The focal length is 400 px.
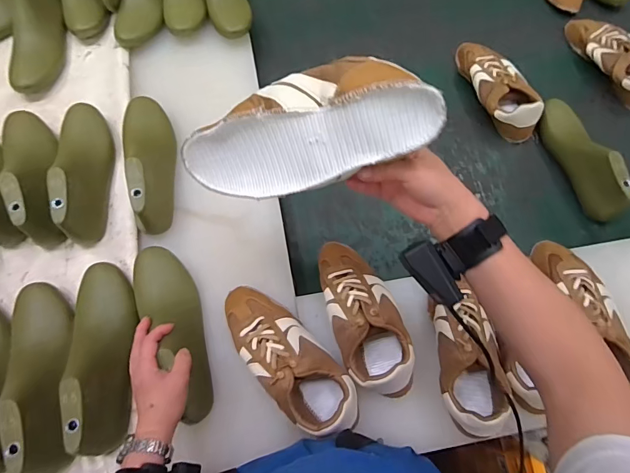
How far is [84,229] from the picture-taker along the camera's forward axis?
0.62 m

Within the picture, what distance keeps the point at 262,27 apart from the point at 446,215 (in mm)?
691

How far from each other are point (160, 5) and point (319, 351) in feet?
2.40

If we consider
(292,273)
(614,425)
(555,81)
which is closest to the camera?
(614,425)

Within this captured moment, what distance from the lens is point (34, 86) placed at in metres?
0.74

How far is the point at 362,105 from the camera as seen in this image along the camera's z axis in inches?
13.39

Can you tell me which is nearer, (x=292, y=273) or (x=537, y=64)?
(x=292, y=273)

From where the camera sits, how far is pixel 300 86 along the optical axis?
36.4 cm

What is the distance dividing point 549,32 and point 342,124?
82.7 centimetres

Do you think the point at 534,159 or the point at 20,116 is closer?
the point at 20,116

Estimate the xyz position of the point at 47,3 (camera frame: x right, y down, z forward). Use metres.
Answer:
(-0.519, -0.452, 0.782)

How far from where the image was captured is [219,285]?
62.2cm

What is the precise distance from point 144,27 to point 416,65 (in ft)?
1.81

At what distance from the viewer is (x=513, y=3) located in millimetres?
940

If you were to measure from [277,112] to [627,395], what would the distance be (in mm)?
373

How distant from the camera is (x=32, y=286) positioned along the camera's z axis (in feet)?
1.96

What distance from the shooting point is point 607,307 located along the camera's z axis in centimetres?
57.9

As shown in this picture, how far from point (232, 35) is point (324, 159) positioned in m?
0.57

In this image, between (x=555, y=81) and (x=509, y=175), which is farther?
(x=555, y=81)

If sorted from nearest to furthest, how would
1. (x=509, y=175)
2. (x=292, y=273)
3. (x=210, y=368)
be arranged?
(x=210, y=368), (x=292, y=273), (x=509, y=175)

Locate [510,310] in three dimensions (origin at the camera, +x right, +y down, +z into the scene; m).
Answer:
(0.180, 0.068, 0.372)

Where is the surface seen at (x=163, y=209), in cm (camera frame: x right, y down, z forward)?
(-24.0, -4.3, 63.7)

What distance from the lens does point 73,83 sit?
76.1 centimetres
